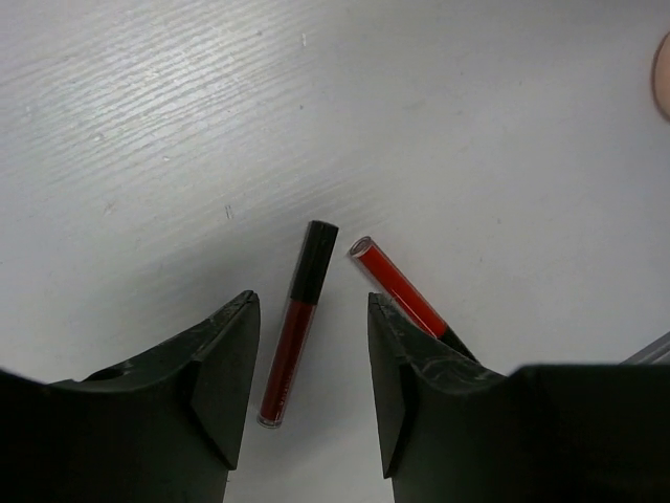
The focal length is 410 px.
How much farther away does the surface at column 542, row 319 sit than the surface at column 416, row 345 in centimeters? Approx. 15.2cm.
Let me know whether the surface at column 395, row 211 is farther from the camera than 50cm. No.
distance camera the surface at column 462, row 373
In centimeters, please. Approx. 7.5cm.
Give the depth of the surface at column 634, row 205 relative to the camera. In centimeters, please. Approx. 24.7cm.
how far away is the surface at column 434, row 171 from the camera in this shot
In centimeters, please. Approx. 20.8cm.
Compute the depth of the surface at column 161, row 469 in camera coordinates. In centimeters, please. Approx. 6.9cm.
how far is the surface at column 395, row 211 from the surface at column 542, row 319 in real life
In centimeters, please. Approx. 12.0cm.
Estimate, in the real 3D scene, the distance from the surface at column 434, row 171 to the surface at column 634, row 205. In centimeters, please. Approx. 13.9cm.
